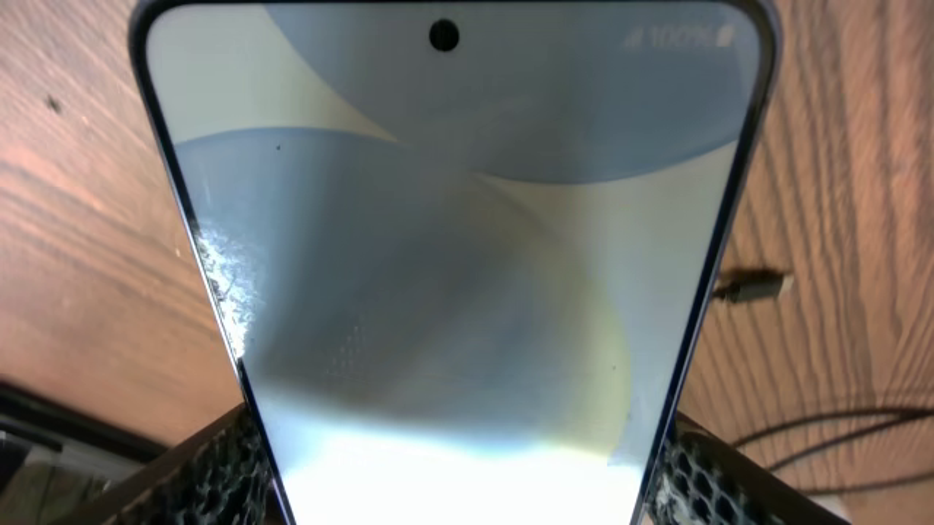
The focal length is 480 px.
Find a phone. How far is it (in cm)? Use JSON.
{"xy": [456, 165], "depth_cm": 6.0}
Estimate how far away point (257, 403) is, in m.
0.08
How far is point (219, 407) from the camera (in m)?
0.32
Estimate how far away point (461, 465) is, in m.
0.09
